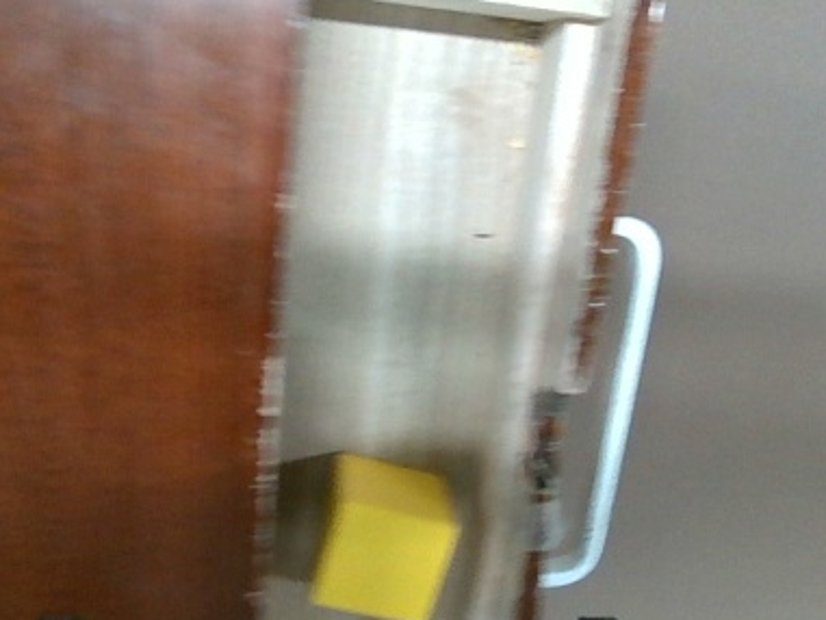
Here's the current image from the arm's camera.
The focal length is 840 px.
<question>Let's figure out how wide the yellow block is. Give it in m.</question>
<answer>0.052</answer>
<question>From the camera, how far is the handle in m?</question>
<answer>0.542</answer>
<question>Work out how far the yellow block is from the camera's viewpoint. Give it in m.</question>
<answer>0.334</answer>
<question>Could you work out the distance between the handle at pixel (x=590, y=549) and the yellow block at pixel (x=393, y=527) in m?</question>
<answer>0.253</answer>
